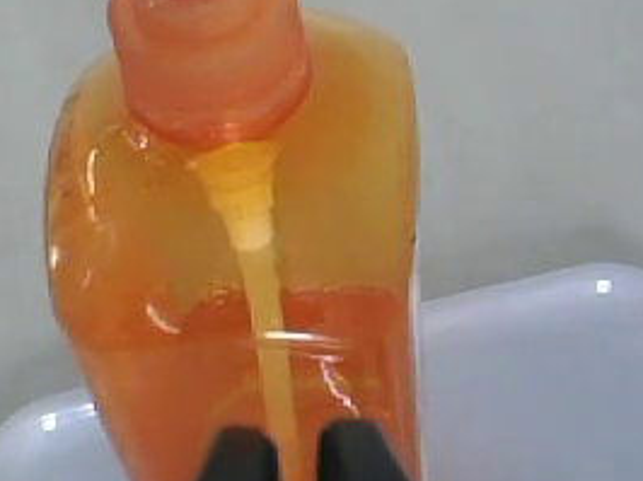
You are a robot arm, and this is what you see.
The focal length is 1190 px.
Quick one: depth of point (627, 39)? about 53.0 cm
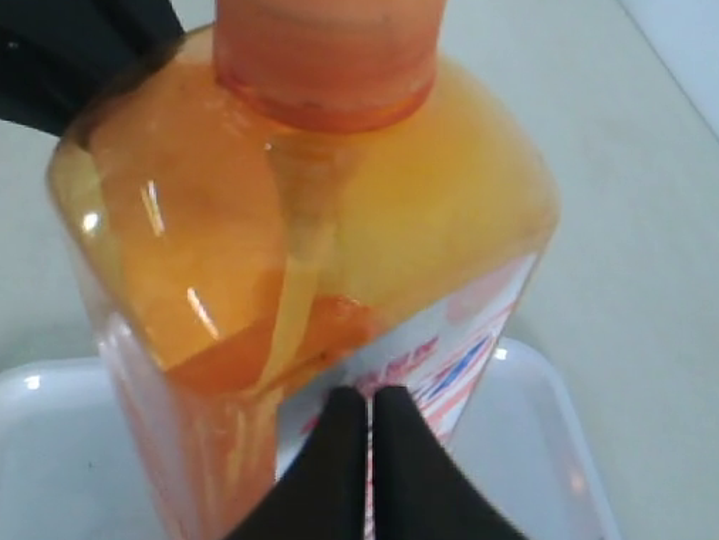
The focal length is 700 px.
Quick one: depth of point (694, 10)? about 49.8 cm
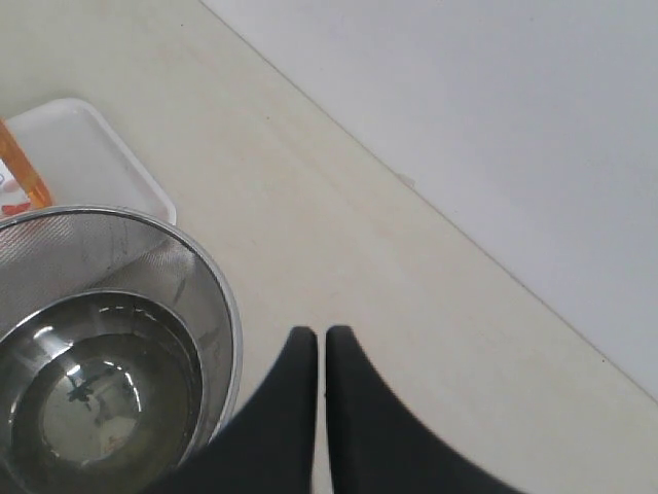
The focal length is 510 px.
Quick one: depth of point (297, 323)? about 40.1 cm
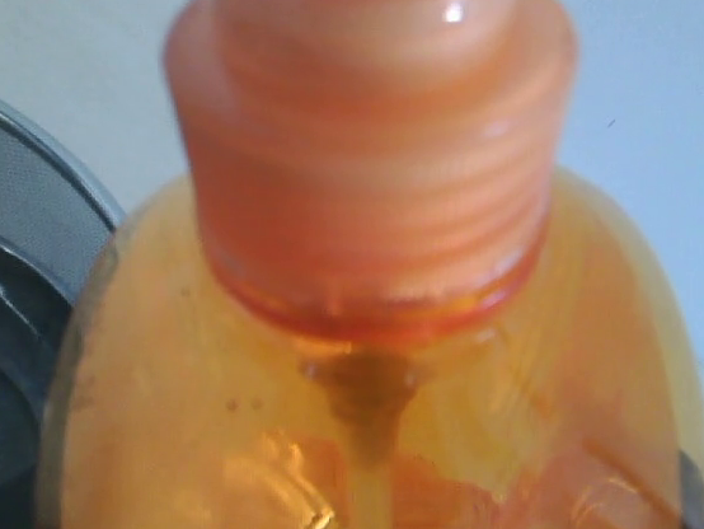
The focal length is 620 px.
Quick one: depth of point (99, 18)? about 32.0 cm
